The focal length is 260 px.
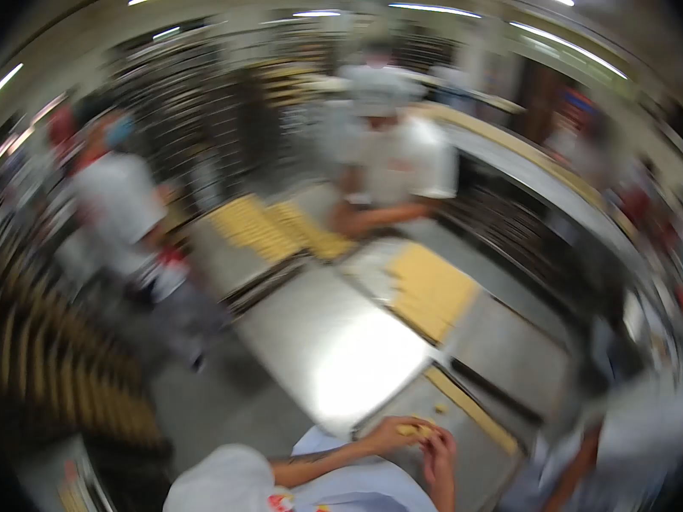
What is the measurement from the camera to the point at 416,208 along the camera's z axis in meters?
1.042

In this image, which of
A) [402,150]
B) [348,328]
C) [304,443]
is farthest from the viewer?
[402,150]

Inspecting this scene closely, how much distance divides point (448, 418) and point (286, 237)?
0.783 metres

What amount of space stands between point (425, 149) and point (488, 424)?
3.005ft

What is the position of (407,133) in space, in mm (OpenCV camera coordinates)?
(233, -436, 840)

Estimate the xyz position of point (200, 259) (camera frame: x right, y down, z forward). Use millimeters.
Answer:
(-546, 15, 915)

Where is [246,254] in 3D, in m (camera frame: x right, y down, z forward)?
(-0.313, -0.003, 0.825)

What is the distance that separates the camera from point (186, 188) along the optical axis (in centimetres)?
174.9

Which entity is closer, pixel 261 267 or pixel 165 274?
pixel 261 267

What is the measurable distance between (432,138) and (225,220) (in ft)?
2.803

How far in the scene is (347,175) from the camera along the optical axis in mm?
1246

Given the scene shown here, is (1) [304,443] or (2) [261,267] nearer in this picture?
(1) [304,443]

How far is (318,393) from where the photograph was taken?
0.640m

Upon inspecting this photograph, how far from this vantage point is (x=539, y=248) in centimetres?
160.9

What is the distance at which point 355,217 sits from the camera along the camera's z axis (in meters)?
0.979

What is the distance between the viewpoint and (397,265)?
3.048 feet

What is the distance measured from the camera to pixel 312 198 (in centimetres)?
119.4

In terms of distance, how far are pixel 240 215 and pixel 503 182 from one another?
1.710 metres

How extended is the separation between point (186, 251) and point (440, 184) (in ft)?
3.457

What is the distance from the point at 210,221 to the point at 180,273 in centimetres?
25.9

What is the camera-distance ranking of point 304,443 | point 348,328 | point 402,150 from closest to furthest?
point 304,443 < point 348,328 < point 402,150

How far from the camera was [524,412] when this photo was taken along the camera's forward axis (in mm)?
500

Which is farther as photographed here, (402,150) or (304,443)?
(402,150)
